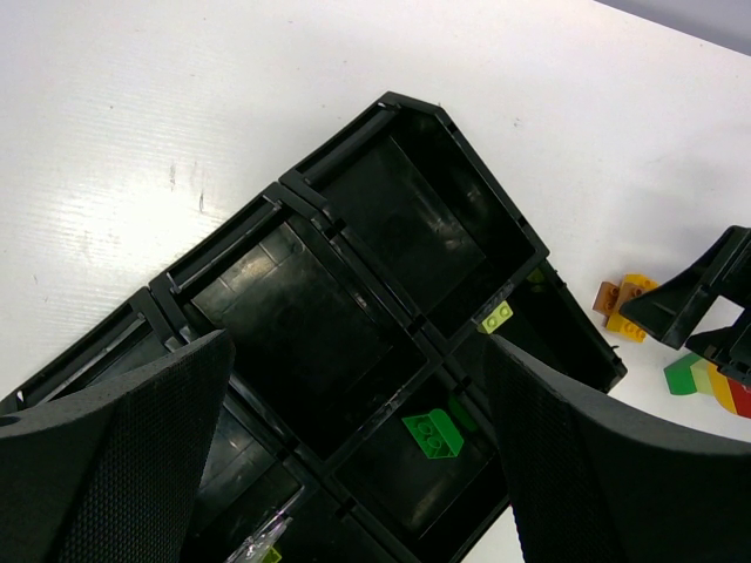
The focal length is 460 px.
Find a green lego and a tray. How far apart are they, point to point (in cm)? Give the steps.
Green lego: pixel (432, 432), depth ≈ 39.4 cm
Tray: pixel (411, 108), depth ≈ 35.0 cm
Gap in the image plane ≈ 26.2 cm
Depth gap = 39.4 - 35.0 = 4.4 cm
Straight-line distance = √(gap in the image plane² + depth gap²) = √(26.2² + 4.4²) = 26.6 cm
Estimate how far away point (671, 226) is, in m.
0.51
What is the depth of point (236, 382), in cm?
29.8
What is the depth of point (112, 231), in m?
0.34
